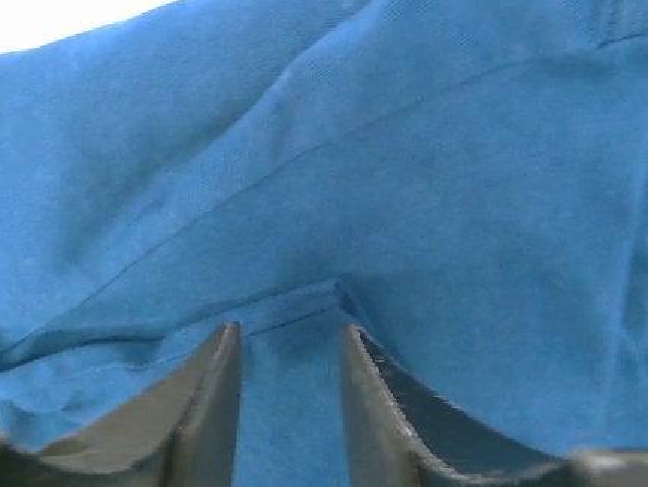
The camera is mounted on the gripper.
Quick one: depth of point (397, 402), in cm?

9.3 centimetres

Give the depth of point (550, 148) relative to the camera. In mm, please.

144 millimetres

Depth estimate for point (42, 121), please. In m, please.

0.146 metres

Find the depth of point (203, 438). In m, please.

0.088 metres

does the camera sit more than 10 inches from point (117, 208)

No

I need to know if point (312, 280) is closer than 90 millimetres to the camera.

No

